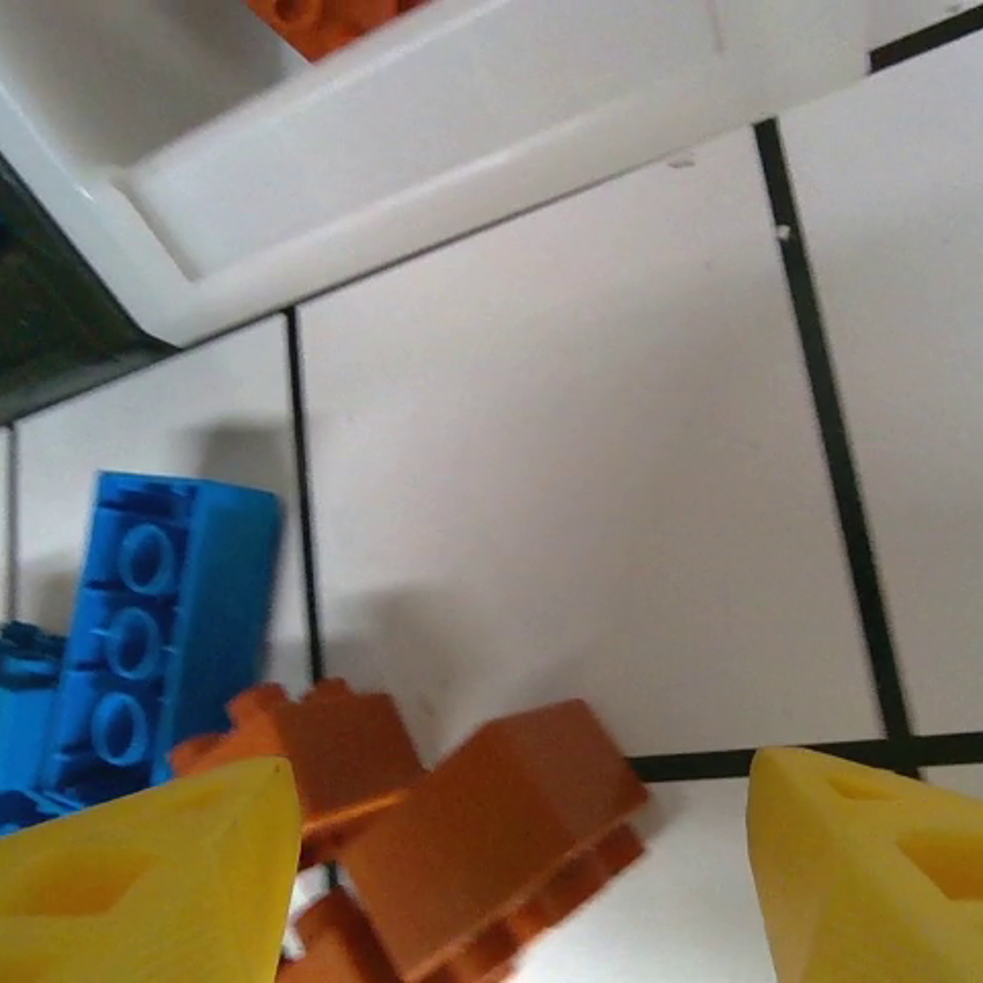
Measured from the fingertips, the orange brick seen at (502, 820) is 0.009 m away.
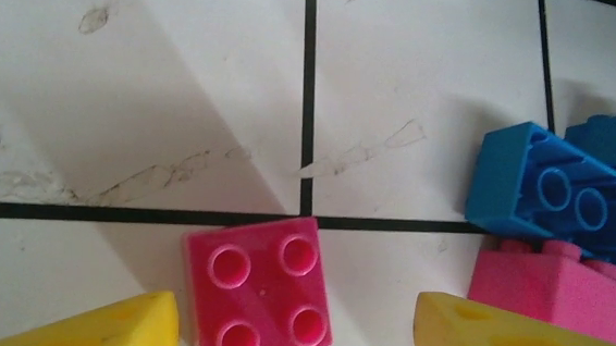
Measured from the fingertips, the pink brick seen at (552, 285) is 0.072 m away.
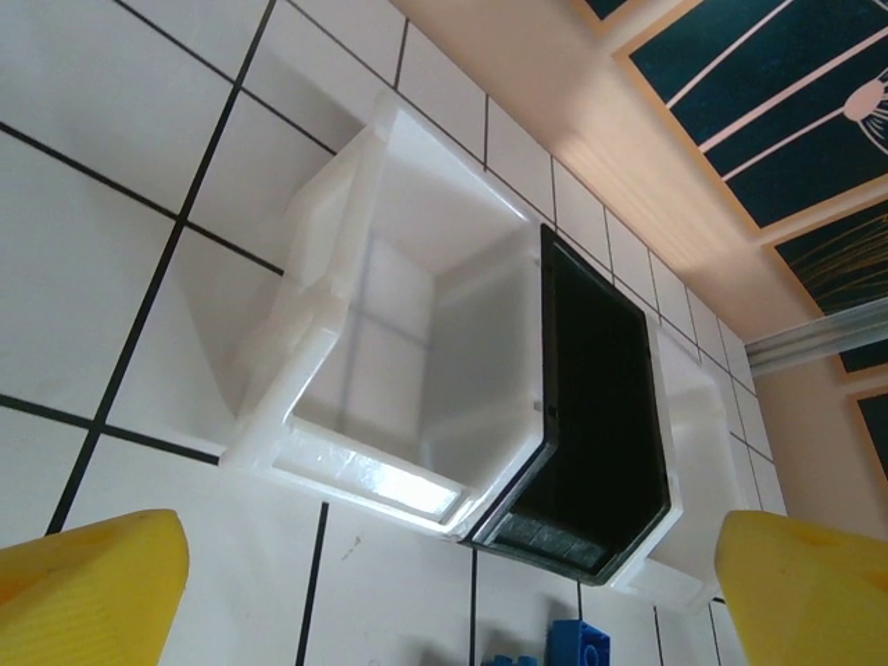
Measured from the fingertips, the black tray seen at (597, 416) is 0.300 m away.
